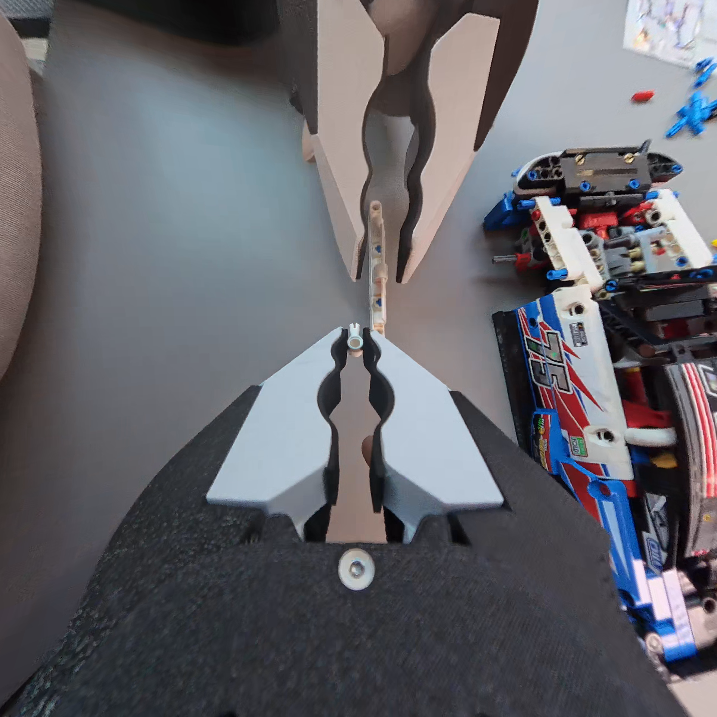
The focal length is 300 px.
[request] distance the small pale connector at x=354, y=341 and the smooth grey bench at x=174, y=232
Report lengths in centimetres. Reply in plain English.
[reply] The distance of the small pale connector at x=354, y=341 from the smooth grey bench at x=174, y=232 is about 13.6 cm.
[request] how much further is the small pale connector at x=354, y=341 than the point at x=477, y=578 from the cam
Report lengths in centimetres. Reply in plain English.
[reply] Along the viewing axis, the small pale connector at x=354, y=341 lies beyond the point at x=477, y=578 by 8.6 cm.
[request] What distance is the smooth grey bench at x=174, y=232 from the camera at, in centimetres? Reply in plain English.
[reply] Measured from the camera, the smooth grey bench at x=174, y=232 is 18.0 cm away.
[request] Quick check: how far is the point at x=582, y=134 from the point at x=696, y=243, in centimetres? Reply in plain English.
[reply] The estimated distance from the point at x=696, y=243 to the point at x=582, y=134 is 11.4 cm.
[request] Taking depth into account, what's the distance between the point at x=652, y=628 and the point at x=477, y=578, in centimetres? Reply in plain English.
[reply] Measured point to point, the point at x=652, y=628 and the point at x=477, y=578 are 16.9 cm apart.
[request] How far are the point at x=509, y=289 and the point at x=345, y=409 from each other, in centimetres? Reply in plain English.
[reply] The segment joining the point at x=509, y=289 and the point at x=345, y=409 has a length of 13.3 cm.
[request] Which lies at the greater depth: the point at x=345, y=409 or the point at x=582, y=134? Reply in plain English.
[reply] Of the point at x=345, y=409 and the point at x=582, y=134, the more distant from the viewpoint is the point at x=582, y=134.
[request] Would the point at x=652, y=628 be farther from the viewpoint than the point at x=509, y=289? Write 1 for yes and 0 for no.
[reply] 0
